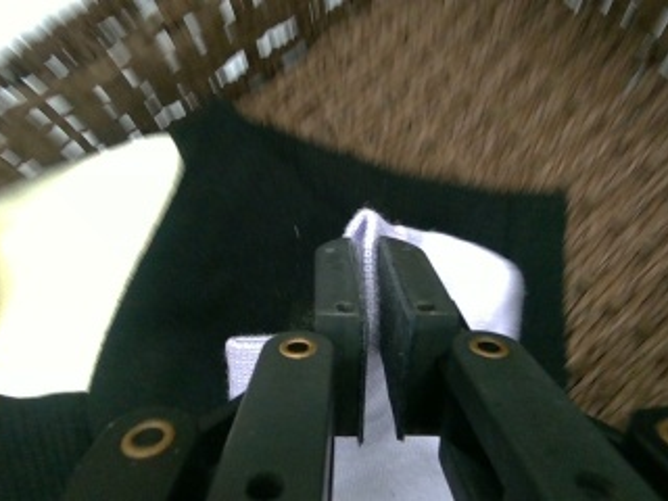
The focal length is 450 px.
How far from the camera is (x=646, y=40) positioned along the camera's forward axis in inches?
6.90

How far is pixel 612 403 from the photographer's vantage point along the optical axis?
0.147m

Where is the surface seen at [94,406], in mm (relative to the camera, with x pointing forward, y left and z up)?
(135, 73, -47)

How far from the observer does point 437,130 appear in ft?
0.579

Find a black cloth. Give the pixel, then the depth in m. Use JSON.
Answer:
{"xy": [241, 228], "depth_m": 0.114}

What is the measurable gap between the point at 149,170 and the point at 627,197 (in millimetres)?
171

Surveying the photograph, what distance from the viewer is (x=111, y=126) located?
15.6cm

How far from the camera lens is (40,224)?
14.9 centimetres

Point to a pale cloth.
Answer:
(468,274)

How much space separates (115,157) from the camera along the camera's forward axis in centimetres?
15.5

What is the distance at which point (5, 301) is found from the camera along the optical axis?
144mm

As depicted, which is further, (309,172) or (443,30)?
(443,30)

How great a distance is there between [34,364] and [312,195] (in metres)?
0.108

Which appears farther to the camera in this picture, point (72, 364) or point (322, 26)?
point (322, 26)

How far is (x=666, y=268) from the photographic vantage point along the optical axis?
0.159 metres

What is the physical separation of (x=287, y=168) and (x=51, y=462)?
0.357ft

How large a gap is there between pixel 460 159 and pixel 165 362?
0.125 metres

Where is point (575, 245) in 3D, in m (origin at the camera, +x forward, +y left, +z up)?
(0.163, -0.085, 0.002)

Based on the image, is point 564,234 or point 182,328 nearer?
point 182,328
